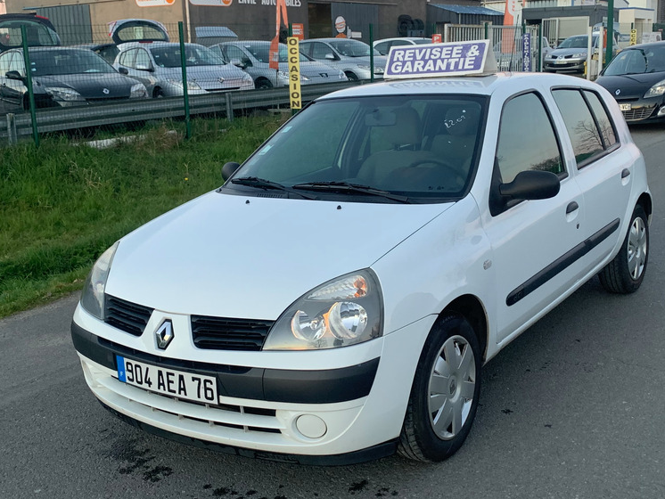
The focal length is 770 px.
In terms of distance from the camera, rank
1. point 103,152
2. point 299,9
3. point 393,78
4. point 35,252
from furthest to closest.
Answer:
point 299,9 → point 103,152 → point 35,252 → point 393,78

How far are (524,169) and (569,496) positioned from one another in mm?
1672

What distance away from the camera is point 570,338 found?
15.1 feet

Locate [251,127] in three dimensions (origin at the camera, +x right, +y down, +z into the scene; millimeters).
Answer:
(-1334, -2024, 12804)

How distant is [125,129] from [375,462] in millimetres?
9389

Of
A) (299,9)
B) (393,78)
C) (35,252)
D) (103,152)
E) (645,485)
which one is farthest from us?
(299,9)

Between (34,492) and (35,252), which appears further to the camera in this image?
(35,252)

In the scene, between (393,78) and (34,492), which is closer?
(34,492)

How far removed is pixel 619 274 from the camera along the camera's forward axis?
514 centimetres

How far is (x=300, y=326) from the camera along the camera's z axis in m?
2.91

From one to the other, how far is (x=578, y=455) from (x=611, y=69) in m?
13.7

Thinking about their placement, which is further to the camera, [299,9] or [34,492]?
[299,9]

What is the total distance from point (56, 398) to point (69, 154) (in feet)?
20.4

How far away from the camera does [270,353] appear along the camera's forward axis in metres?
2.88

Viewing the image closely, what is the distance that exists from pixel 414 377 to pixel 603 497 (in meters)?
0.86

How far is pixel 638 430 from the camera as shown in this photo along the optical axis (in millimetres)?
3496

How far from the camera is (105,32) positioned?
12561 millimetres

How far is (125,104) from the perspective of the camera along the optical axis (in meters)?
11.6

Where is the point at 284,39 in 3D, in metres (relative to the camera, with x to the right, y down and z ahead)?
(-1.46, -6.47, 23.63)

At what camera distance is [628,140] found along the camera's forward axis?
5.44 metres

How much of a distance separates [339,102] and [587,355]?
6.72 feet

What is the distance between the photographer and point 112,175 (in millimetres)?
9365

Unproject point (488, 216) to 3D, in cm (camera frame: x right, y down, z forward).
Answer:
(73, -16, 359)
